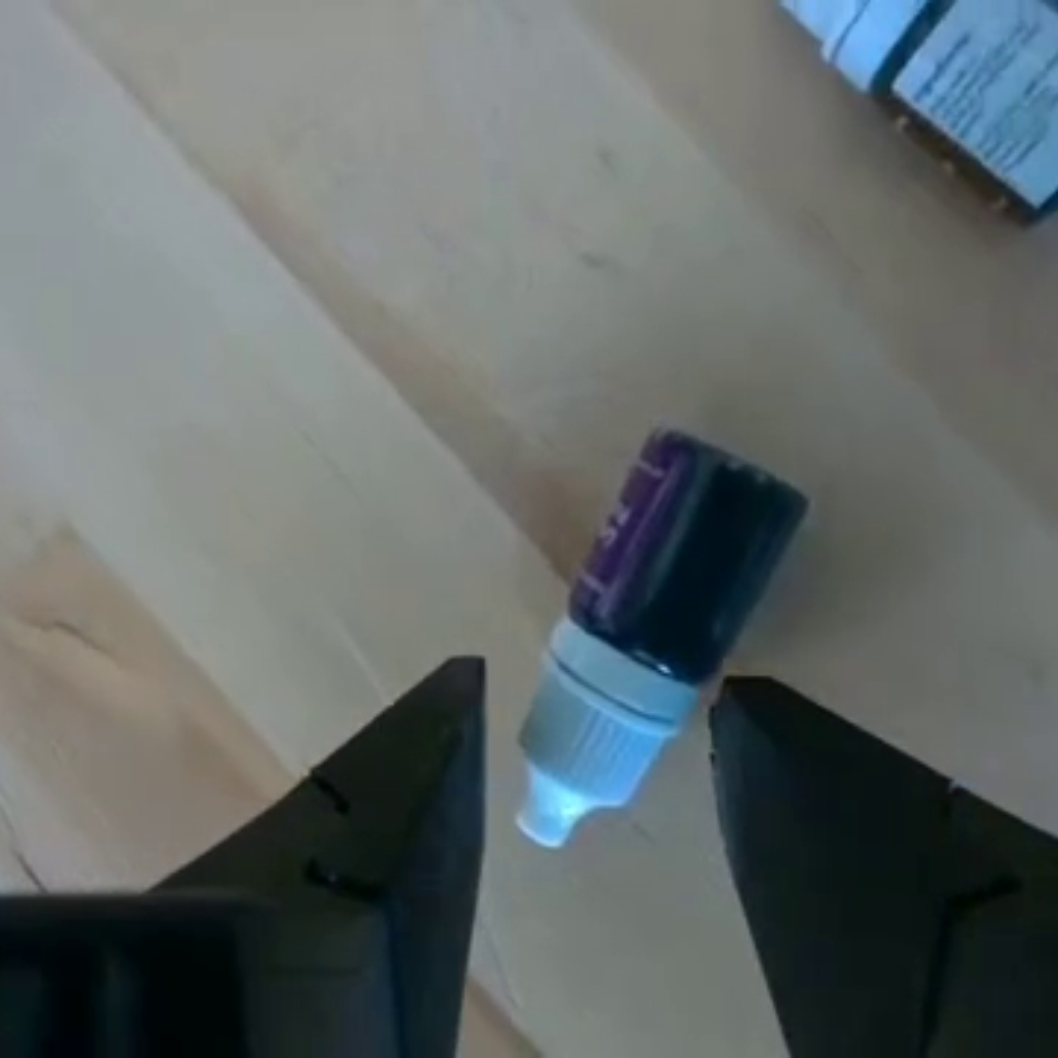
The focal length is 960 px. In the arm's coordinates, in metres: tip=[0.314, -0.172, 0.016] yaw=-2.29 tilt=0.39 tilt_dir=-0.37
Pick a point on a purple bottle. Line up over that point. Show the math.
Purple bottle: at (665, 601)
Spot straight below the gripper: (607, 706)
Error right in the picture ≈ 0.007 m
Error up in the picture ≈ 0.013 m
Picture right, in the arm's axes = (cos(yaw), sin(yaw)) = (cos(-2.29), sin(-2.29)) = (-0.659, -0.752)
Picture up, in the arm's axes = (-sin(yaw), cos(yaw)) = (0.752, -0.659)
Move = error right × picture right + error up × picture up = 0.007 × (-0.659, -0.752) + 0.013 × (0.752, -0.659) = (0.005, -0.014) m
Target = tip + move = (0.314, -0.172) + (0.005, -0.014) = (0.319, -0.186) m
Distance to move = √(0.005² + (-0.014)²) = 0.015 m
Lined up already (within 0.02 m)? 0.015 < 0.02, so yes
